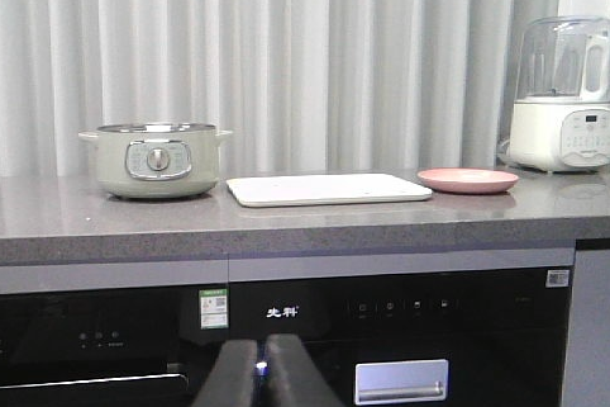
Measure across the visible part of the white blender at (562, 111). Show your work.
Real size ~ 36.3 cm
Edge pixels: (562, 17), (562, 170)
Size in pixels = 170 - 17 = 153 px
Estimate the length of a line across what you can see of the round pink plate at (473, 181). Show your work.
Real size ~ 17.9 cm
Edge pixels: (422, 181), (516, 181)
Size in pixels = 516 - 422 = 94 px
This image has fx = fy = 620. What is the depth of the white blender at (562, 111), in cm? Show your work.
Depth = focal length * real size / size in pixels = 620 * 36.3 / 153 = 147.1 cm
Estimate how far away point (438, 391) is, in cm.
108.4
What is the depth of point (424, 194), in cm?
117.5
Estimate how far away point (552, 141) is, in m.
1.47
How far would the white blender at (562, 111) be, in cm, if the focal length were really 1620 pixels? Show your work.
Depth = focal length * real size / size in pixels = 1620 * 36.3 / 153 = 384.4 cm
